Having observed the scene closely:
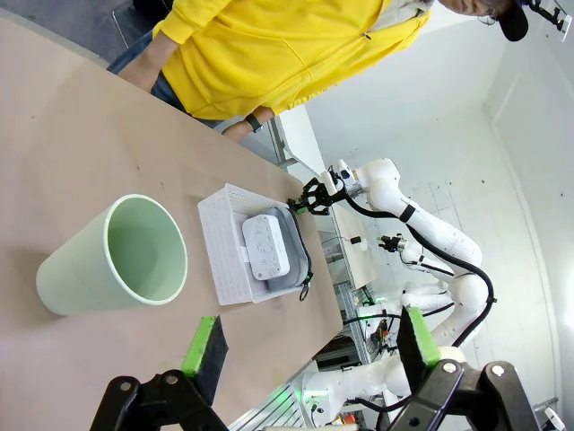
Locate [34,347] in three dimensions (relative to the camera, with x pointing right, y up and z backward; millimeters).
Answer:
(-251, -127, -235)

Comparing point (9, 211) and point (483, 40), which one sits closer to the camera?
point (9, 211)

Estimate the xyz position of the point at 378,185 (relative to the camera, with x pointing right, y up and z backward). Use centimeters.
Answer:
(28.1, 10.9, -97.7)

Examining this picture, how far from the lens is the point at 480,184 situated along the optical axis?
3170 millimetres

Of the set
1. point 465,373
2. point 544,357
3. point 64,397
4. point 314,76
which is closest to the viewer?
point 465,373

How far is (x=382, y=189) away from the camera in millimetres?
968

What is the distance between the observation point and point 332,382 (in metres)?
0.970

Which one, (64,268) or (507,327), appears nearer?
(64,268)

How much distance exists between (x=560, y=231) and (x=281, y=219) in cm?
311.1

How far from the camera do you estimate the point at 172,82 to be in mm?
703

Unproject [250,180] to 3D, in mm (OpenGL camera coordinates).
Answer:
(-94, 104, -827)

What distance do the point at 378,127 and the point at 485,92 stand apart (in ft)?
4.272

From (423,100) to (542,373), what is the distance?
3.344m

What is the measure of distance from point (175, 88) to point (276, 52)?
0.262 meters

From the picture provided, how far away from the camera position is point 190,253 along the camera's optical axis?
523 millimetres

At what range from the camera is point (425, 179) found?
3.414 metres

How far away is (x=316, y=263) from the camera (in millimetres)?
1099

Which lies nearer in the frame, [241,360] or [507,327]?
[241,360]

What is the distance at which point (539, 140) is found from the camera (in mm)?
2324

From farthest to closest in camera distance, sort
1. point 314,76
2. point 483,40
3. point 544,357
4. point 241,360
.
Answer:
point 544,357, point 483,40, point 314,76, point 241,360

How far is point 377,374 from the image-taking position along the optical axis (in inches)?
36.44

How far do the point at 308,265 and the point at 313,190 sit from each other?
410mm

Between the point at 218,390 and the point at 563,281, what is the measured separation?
138.48 inches
